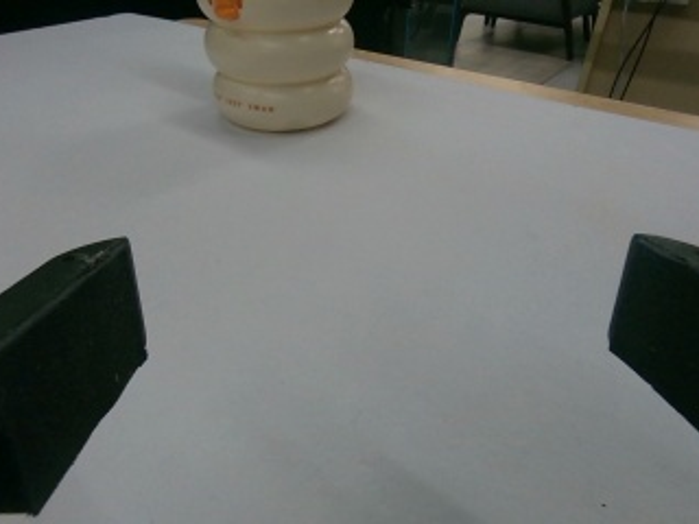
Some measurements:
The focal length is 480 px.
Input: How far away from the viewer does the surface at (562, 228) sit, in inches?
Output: ~9.6 in
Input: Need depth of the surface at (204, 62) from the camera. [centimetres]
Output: ~47.1 cm
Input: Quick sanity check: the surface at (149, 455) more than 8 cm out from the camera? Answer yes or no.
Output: yes
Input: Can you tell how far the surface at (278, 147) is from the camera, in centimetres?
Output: ~31.6 cm
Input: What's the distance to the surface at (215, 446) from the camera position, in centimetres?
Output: ~14.7 cm
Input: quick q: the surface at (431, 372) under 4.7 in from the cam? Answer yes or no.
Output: no
